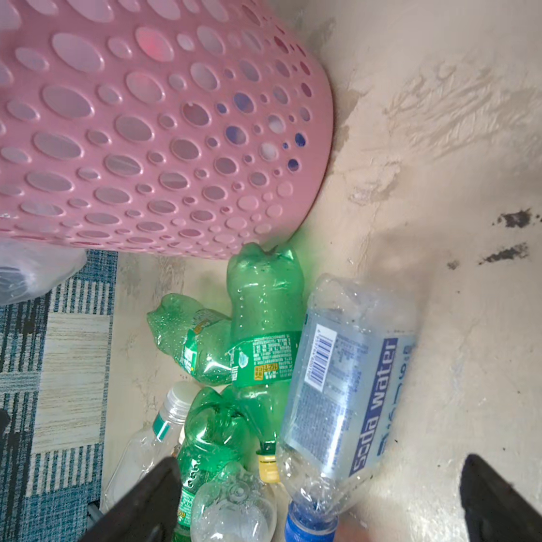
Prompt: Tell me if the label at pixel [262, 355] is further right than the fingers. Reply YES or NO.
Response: NO

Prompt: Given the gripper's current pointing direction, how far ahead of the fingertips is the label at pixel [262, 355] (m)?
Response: 0.121 m

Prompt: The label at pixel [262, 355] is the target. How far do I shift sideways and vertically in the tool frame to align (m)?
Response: left by 0.037 m; down by 0.054 m

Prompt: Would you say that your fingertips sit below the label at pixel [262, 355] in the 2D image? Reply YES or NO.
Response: YES

